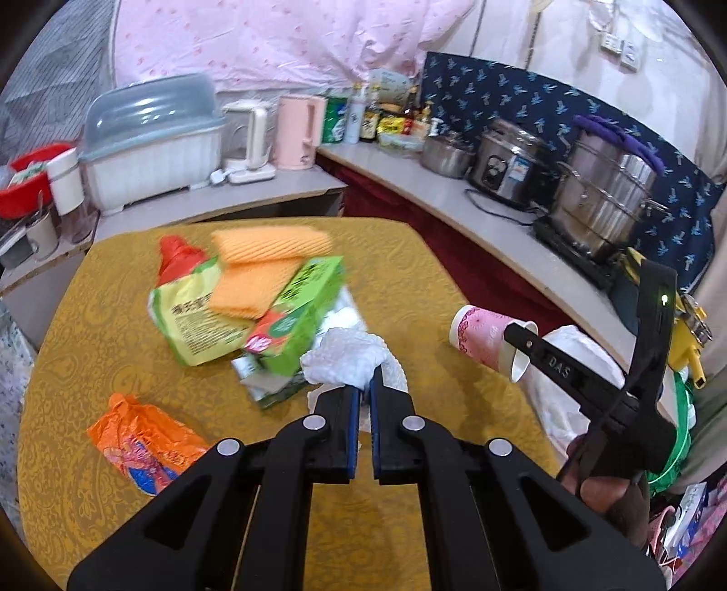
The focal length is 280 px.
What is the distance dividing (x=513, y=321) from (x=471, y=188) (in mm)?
721

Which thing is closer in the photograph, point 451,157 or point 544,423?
point 544,423

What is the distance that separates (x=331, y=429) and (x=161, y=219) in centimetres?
63.3

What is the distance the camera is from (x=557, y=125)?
69.0 centimetres

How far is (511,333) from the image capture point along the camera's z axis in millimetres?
221

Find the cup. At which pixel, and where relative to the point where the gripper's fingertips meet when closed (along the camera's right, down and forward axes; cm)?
(486, 337), offset (11.8, 0.6, 12.1)

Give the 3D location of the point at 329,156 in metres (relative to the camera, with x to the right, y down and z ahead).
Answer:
(-0.115, -0.448, 0.822)

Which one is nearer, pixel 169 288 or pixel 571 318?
pixel 169 288

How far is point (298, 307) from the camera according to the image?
0.25 metres

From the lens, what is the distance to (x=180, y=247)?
323 millimetres

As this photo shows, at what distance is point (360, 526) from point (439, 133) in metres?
1.35

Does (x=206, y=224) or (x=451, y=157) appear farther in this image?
(x=451, y=157)

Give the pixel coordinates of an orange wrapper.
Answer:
(141, 446)

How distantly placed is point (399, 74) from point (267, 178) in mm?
845

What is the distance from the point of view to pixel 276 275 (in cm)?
27.4

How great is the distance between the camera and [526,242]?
60.0 cm

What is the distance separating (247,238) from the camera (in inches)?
10.36

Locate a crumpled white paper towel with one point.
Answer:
(346, 355)

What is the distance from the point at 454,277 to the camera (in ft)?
2.44

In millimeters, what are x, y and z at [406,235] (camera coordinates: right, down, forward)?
(84, -119, 546)
